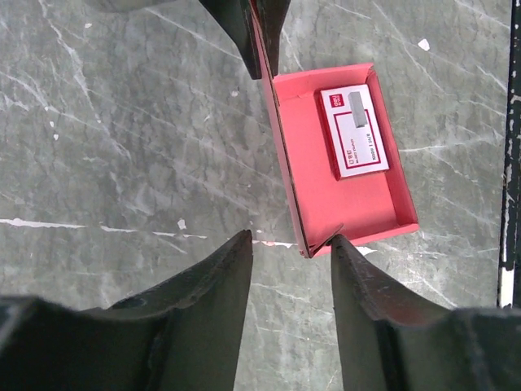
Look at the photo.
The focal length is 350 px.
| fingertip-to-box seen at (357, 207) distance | 5.1 inches |
